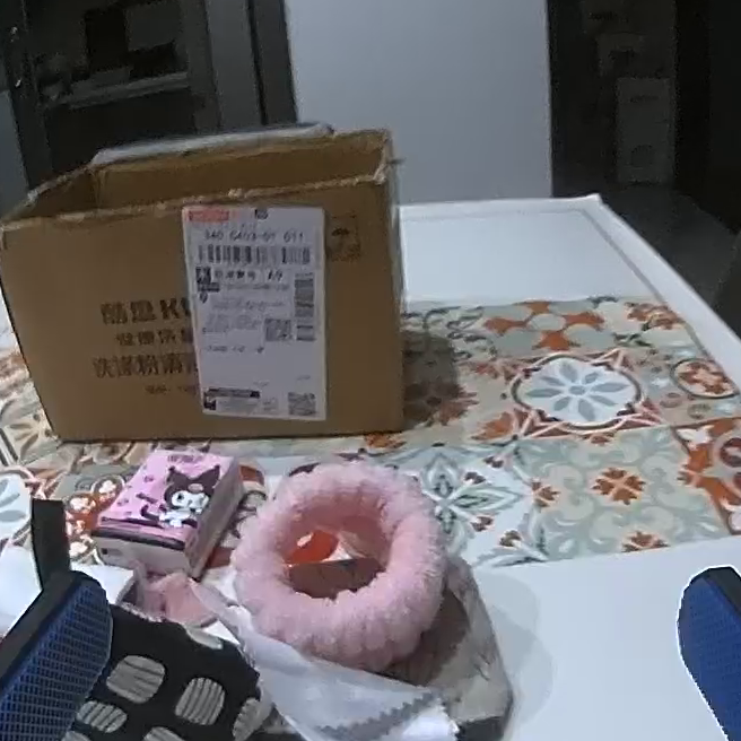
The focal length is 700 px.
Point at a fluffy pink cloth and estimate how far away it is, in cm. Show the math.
Pixel: (378, 512)
Edge pixels: (248, 522), (441, 597)
Size in pixels = sqrt((441 - 248)^2 + (597 - 522)^2) = 207 px
Actual size: about 6.9 cm
Depth = focal length * actual size / size in pixels = 700 * 6.9 / 207 = 23.3 cm
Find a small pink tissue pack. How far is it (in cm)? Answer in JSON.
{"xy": [171, 512], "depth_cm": 30.8}
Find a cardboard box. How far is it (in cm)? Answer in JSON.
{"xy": [96, 278], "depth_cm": 35.3}
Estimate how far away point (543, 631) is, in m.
0.265
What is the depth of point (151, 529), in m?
0.299
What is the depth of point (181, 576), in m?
0.294
